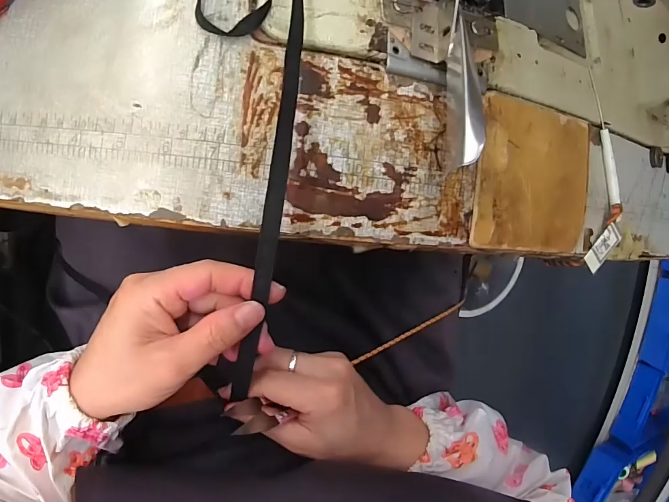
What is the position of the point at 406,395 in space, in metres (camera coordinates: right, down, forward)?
(0.077, 0.144, 0.399)

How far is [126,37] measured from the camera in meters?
0.182

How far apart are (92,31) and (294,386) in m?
0.229

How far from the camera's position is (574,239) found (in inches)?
11.94

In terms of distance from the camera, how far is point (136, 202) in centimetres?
20.0

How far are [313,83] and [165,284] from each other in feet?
0.441

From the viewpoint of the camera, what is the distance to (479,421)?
28.5 cm

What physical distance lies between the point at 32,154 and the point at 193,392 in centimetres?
21.2

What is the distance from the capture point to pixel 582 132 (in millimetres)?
287

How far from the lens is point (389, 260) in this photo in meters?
0.448

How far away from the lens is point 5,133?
169 millimetres

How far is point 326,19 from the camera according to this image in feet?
0.698

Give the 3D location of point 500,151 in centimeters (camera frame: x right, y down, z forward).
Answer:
(11.4, -6.1, 26.0)

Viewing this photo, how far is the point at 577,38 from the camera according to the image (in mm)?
286

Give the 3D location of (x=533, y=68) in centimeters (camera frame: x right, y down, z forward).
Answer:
(15.6, -12.4, 26.5)

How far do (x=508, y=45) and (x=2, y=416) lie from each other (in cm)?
41.1

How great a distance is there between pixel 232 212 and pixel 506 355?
1.691 m
